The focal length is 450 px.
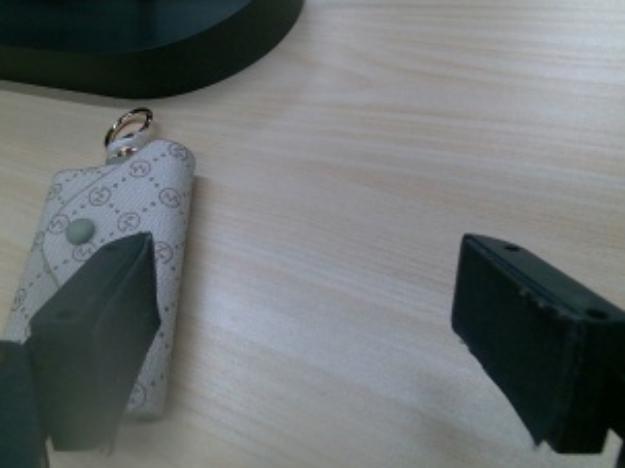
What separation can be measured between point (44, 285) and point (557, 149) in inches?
7.70

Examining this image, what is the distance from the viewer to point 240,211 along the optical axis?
18.3cm

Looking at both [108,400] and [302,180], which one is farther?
[302,180]

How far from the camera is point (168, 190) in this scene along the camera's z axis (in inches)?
6.57

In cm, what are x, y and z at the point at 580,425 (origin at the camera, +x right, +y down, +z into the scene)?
(4.1, 3.0, 7.4)

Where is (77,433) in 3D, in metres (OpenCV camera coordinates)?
(-0.037, 0.031, 0.066)

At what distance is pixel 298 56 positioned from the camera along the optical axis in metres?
0.23

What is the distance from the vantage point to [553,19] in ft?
0.71

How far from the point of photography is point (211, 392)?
0.14 m

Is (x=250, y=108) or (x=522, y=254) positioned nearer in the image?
(x=522, y=254)

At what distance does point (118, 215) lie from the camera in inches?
6.23

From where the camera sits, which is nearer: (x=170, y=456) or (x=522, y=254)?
(x=522, y=254)

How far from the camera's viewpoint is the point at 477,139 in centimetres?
18.6

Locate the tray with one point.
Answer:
[139,69]

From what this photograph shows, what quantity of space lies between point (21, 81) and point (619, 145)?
0.31m

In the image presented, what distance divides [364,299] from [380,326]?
0.036 ft

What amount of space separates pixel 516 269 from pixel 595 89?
14.6cm

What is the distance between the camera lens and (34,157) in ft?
0.72
